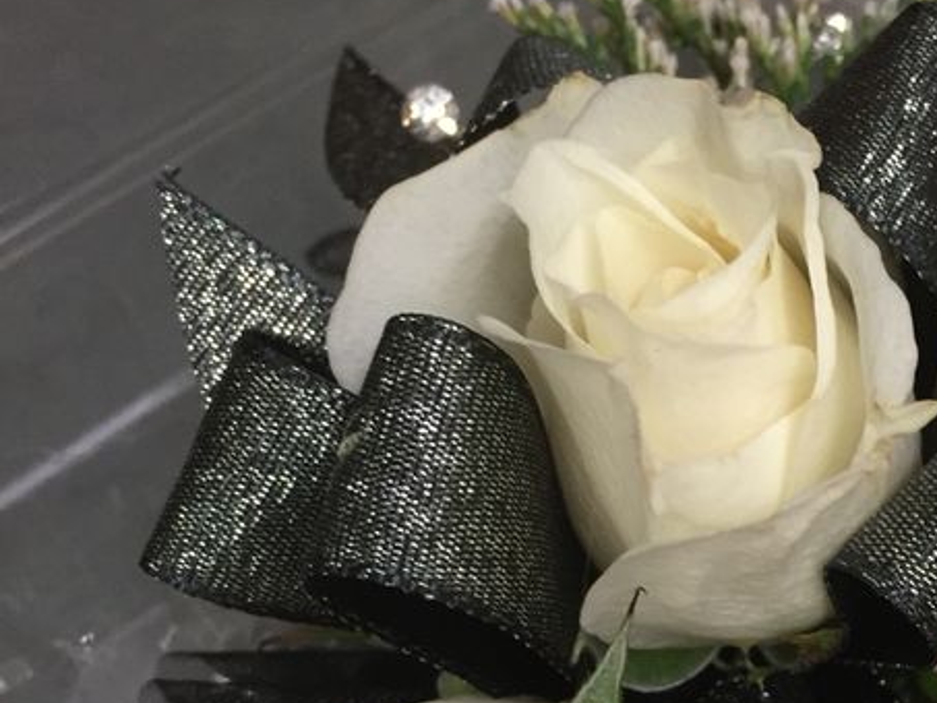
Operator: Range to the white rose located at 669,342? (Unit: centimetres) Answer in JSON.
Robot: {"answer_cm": 21.9}
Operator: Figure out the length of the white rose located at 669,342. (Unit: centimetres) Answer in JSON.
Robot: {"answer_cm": 4.9}
